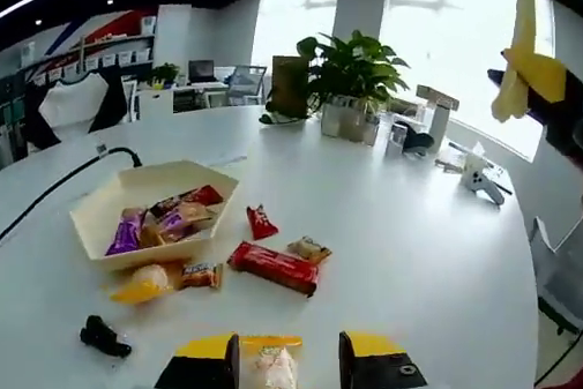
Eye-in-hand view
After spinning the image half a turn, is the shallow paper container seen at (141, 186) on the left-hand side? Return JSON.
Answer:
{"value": "no"}
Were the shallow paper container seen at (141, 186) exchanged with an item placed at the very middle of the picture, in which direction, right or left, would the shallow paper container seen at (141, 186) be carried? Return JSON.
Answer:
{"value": "right"}
